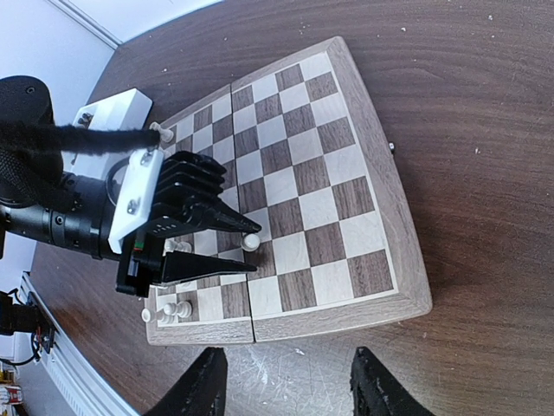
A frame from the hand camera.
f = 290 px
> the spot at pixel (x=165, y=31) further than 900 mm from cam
no
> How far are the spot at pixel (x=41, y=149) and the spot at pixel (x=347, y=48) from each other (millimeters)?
roughly 287 mm
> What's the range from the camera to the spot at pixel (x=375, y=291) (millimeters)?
The camera is 200 mm from the spot at pixel (x=375, y=291).
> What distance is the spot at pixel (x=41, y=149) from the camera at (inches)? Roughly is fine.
Approximately 4 in.
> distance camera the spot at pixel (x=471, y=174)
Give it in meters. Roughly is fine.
That's 0.21 m.
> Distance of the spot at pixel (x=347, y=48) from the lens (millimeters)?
277 mm.
